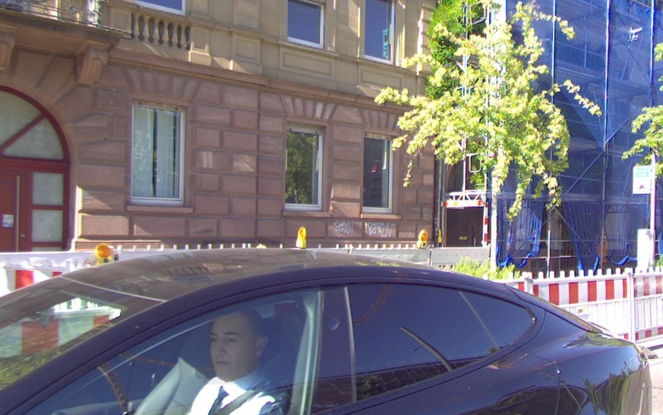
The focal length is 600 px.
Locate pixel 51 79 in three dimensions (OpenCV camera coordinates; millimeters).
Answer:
(-4738, -2085, 10746)

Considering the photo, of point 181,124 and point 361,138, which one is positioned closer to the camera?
point 181,124

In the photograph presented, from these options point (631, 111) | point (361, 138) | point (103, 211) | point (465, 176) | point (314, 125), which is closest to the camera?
point (103, 211)

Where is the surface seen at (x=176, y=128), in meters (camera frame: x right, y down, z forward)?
(-3.07, -1.51, 12.45)

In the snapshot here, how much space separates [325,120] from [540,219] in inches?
249

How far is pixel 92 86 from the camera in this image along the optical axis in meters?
11.1

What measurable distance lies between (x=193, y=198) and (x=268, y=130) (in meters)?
2.20

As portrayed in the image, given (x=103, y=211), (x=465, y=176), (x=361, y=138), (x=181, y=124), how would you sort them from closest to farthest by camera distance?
(x=103, y=211)
(x=181, y=124)
(x=465, y=176)
(x=361, y=138)

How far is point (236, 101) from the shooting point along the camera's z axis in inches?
496

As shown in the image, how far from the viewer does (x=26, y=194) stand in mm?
11214

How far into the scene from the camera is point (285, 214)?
1330cm

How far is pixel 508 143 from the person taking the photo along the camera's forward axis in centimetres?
1140

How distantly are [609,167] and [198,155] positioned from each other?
12101mm

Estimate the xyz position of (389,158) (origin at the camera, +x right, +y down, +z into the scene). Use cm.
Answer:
(151, -120, 1552)

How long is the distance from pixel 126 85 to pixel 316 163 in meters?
4.49

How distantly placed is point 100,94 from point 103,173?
1.36 m

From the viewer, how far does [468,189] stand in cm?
1518

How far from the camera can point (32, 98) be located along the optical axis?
11.3 meters

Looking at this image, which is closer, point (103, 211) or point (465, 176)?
point (103, 211)

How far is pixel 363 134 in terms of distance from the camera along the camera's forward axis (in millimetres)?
14510

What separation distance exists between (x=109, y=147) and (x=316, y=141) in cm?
487

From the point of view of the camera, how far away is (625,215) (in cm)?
2126

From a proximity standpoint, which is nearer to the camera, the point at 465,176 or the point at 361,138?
the point at 465,176
